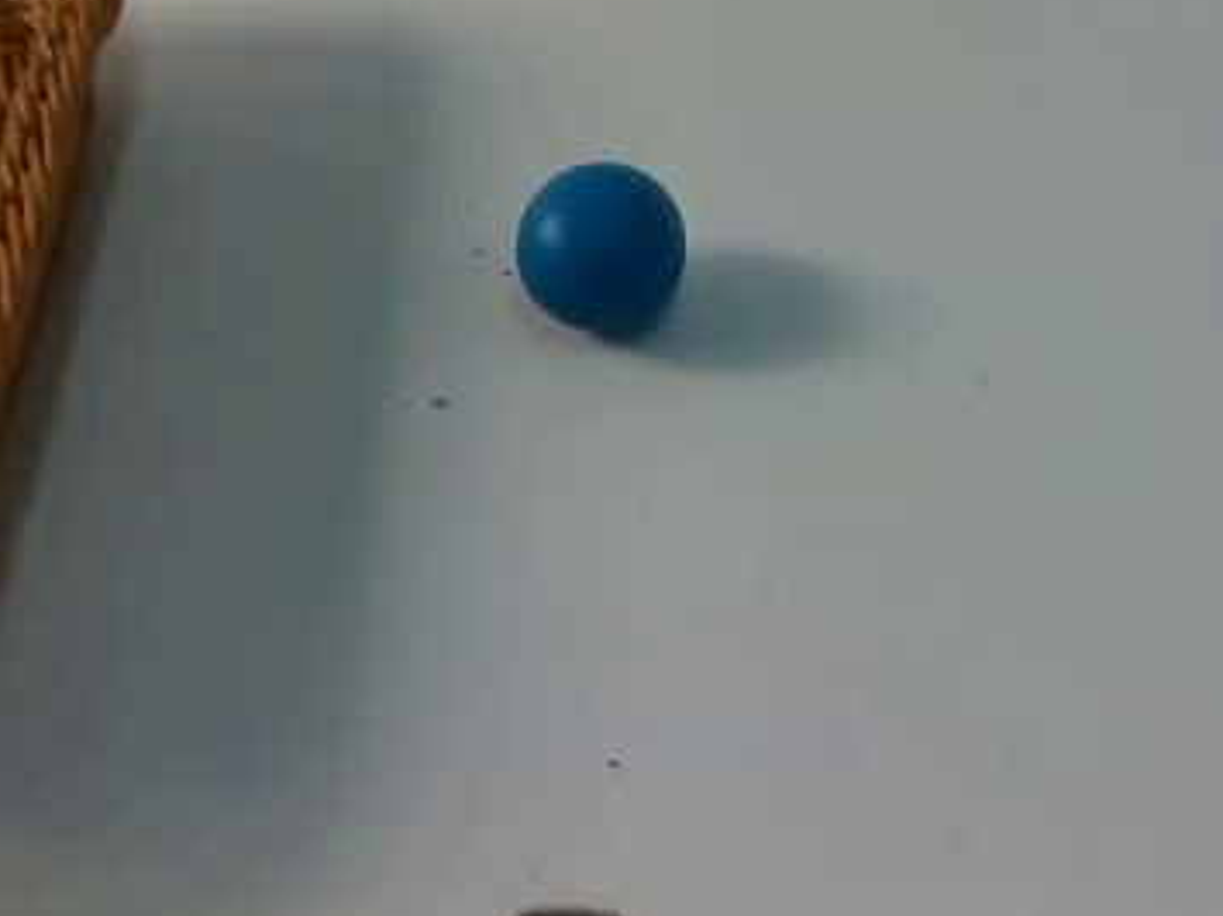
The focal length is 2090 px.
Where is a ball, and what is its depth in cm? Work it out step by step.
Pixel: (601, 249)
Opposite edges: (522, 214), (681, 278)
Apparent size = √((681 - 522)² + (278 - 214)²) = 171 px
True size ≈ 4.2 cm
Distance from the camera = focal length × true size / apparent size = 2090 × 4.2 / 171 = 51.3 cm
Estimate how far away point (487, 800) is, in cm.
44.1
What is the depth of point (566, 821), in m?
0.44
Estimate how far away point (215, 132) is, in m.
0.59
